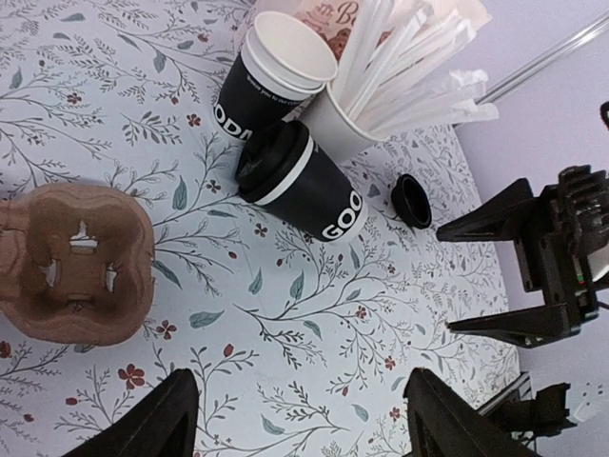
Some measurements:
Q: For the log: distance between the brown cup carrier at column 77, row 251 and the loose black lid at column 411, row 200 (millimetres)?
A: Roughly 455 mm.
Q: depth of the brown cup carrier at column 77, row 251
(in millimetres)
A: That's 200 mm.
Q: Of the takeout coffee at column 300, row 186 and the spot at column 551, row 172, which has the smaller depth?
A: The takeout coffee at column 300, row 186 is nearer.
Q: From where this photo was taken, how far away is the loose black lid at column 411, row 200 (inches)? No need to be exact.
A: The loose black lid at column 411, row 200 sits about 20 in away.
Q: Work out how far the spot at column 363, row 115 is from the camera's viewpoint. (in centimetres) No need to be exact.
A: I'd say 29 cm.
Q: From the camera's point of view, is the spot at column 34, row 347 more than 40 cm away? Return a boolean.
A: False
